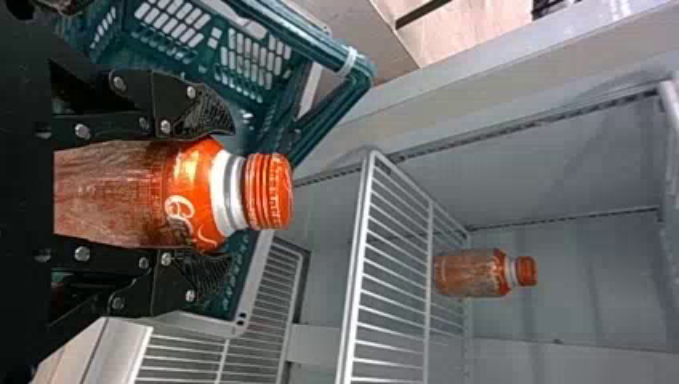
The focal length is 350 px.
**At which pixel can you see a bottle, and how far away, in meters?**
(x=152, y=192), 0.145 m

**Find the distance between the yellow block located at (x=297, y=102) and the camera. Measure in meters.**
There isn't a yellow block in this view.

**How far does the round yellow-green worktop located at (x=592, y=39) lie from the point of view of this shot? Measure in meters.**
I can't spot any round yellow-green worktop.

